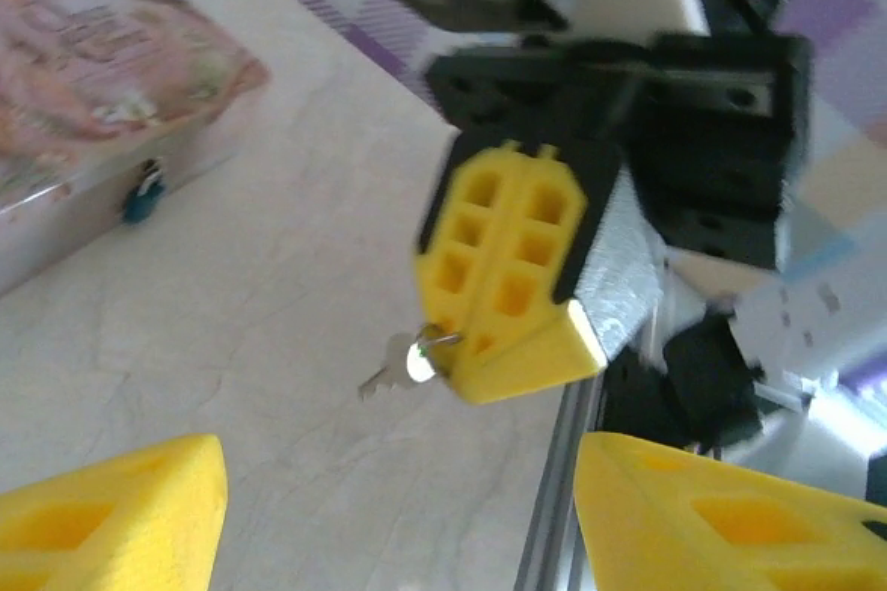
Relative to where the tiny bluish padlock is in the frame, is the pink picture-printed rectangular tin at (x=70, y=73) up or down?
Up.
Can you tell me whether moving the gripper 70 cm forward would leave its fingertips short of the tiny bluish padlock? Reply YES or NO.
NO.
Move the tiny bluish padlock, not the camera: which way, horizontally, gets it centred in the image?
Right.
i'm wondering: would 20 cm forward take the fingertips past the pink picture-printed rectangular tin at (x=70, y=73)? Reply YES or NO.
NO.
Judging by the photo, is the pink picture-printed rectangular tin at (x=70, y=73) left of the gripper fingertips or right of them?
Left.
